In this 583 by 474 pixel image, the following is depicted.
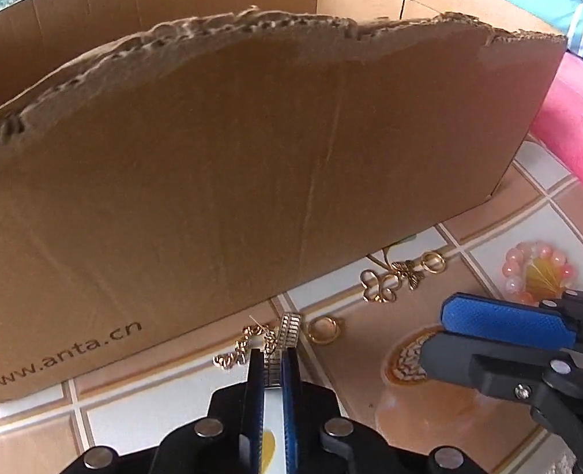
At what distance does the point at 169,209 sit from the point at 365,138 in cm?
5.9

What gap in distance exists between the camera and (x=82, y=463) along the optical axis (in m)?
0.06

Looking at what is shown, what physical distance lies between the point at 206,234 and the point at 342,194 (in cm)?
4.7

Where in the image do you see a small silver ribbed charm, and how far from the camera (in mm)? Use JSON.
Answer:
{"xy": [286, 328], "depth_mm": 138}

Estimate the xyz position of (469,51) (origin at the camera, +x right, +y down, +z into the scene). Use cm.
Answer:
(5.5, -5.9, 8.9)

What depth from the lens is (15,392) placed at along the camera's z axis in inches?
4.00

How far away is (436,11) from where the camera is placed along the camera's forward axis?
0.551 ft

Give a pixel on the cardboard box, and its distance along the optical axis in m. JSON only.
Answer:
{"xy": [185, 183], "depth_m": 0.080}

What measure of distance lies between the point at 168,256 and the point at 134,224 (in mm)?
18

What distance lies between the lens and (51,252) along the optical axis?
0.234 feet

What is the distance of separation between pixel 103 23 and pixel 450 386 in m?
0.30

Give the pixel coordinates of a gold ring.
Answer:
[323, 328]

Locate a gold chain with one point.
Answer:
(239,349)

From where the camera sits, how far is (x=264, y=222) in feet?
0.35

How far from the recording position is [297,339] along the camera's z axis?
13.4 centimetres

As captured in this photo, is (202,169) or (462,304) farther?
(462,304)

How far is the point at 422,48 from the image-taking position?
3.21 inches

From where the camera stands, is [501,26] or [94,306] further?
[501,26]

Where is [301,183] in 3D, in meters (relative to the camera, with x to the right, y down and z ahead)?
(0.003, -0.015, 0.102)

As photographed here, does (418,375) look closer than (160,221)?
No

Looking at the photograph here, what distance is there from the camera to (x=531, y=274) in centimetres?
15.9
